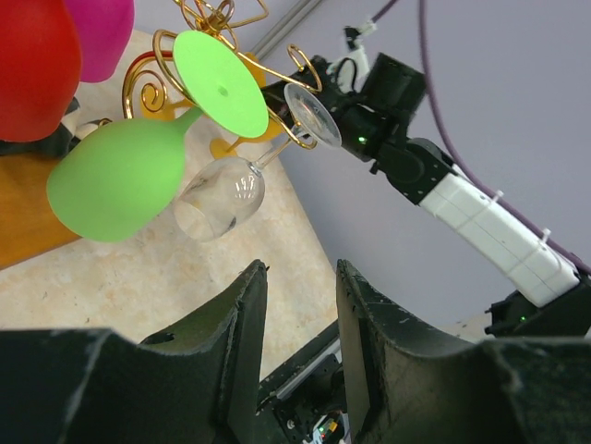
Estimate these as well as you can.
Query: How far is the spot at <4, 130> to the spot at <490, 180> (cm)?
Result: 74.4 cm
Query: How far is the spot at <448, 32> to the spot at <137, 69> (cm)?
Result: 62.4 cm
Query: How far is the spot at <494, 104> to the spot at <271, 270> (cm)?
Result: 53.5 cm
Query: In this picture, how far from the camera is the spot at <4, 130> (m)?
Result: 0.261 m
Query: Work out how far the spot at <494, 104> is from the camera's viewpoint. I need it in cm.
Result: 68.6 cm
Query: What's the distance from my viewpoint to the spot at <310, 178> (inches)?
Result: 36.8 in
